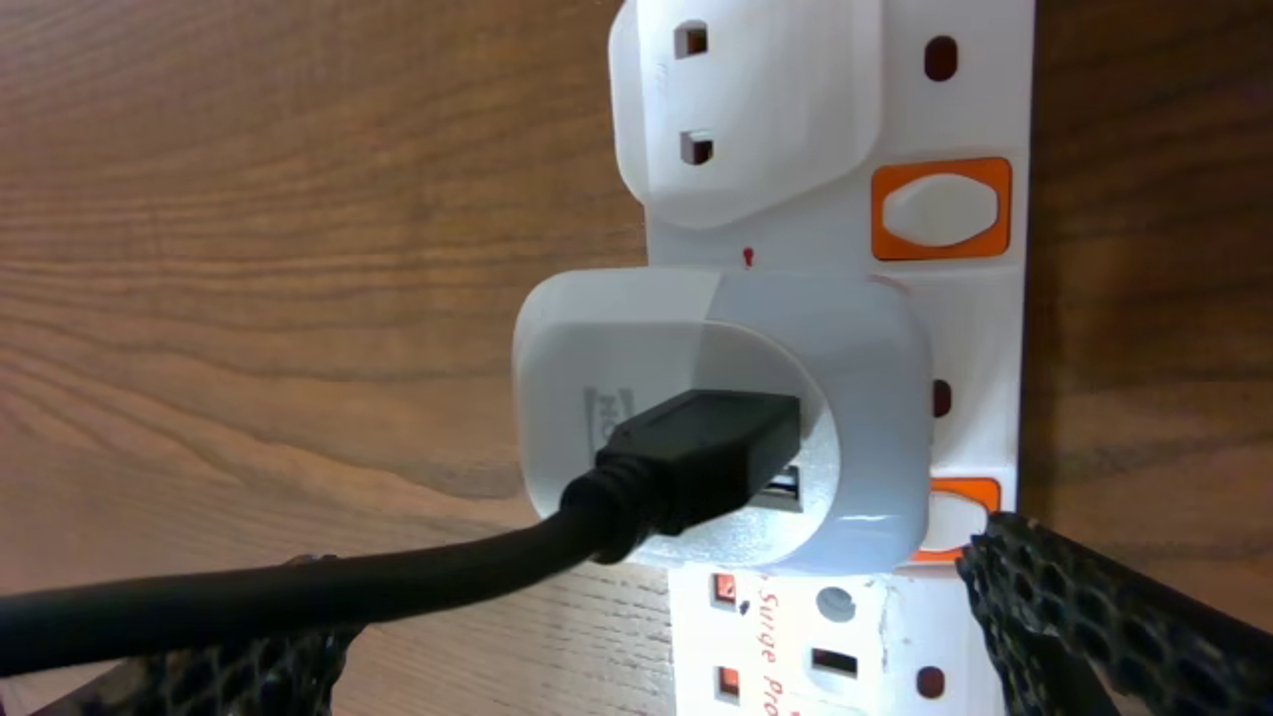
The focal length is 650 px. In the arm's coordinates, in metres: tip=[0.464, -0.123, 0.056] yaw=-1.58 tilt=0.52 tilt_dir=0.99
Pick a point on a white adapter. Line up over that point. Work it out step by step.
White adapter: at (633, 335)
Where the gripper would land: (647, 572)
Gap right in the image: about -0.001 m
Gap up in the image: about 0.037 m
Image right, in the arm's axes = (cos(yaw), sin(yaw)) = (cos(-1.58), sin(-1.58)) = (-0.009, -1.000)
Image up, in the arm's axes = (-sin(yaw), cos(yaw)) = (1.000, -0.009)
Move = gap right * image right + gap up * image up = -0.001 * (-0.009, -1.000) + 0.037 * (1.000, -0.009) = (0.037, 0.001) m
New position = tip + move = (0.464, -0.123) + (0.037, 0.001) = (0.501, -0.122) m
Length of the move = sqrt(0.037^2 + 0.001^2) = 0.037 m
Already lined up (within 0.02 m)? 0.037 >= 0.02, so no
